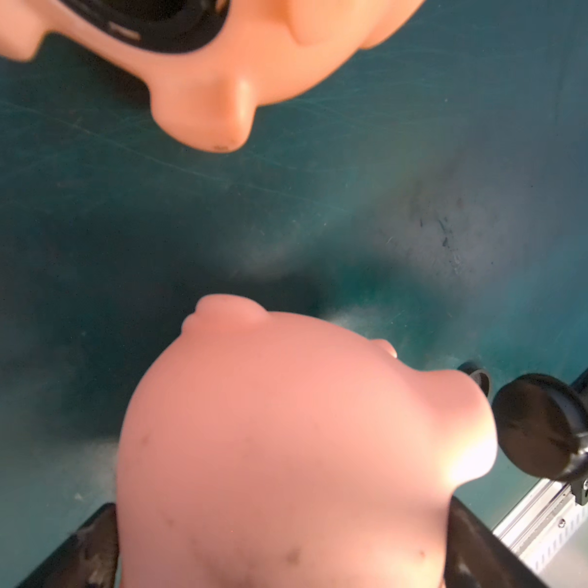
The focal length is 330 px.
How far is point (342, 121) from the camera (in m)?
0.146
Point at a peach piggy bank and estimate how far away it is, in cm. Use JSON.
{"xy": [298, 454], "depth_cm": 7.2}
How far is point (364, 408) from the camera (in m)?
0.076
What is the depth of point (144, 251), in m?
0.124
